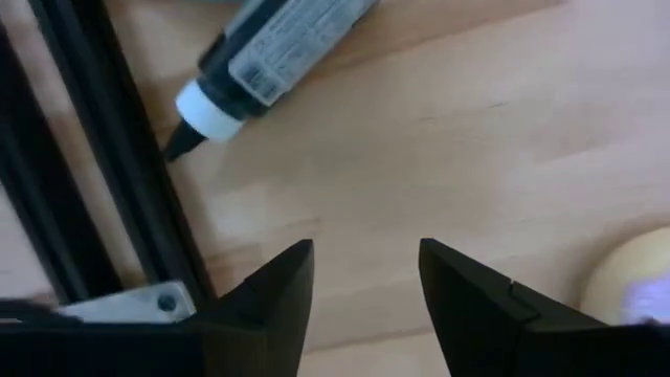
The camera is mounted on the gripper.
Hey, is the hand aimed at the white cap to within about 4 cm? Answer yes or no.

no

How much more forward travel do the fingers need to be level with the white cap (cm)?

around 3.9 cm

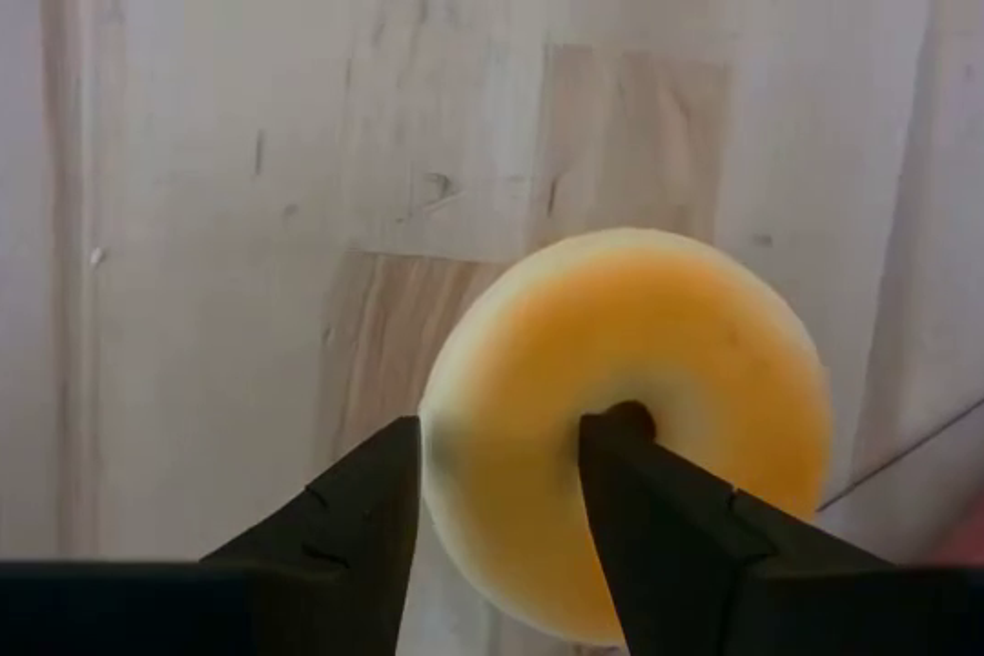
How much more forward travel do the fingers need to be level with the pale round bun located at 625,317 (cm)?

around 0.8 cm

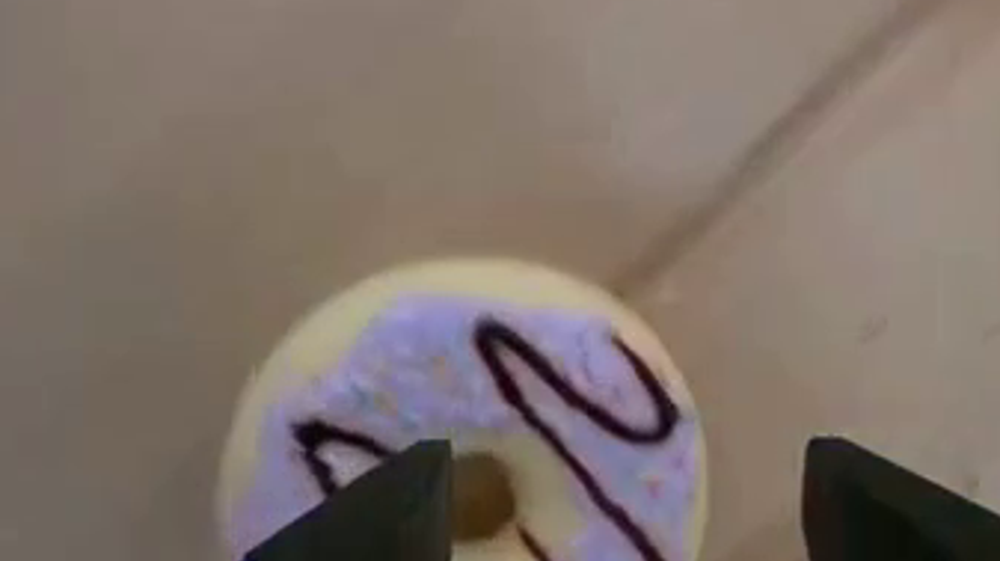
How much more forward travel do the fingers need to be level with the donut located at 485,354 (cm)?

around 3.7 cm

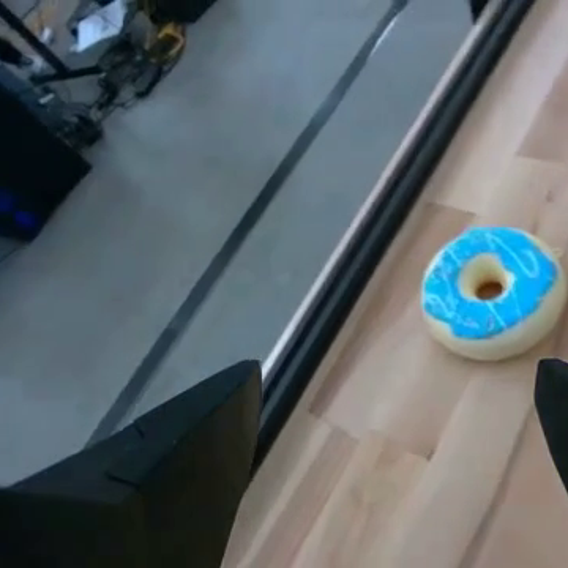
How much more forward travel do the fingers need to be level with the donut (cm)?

around 19.5 cm

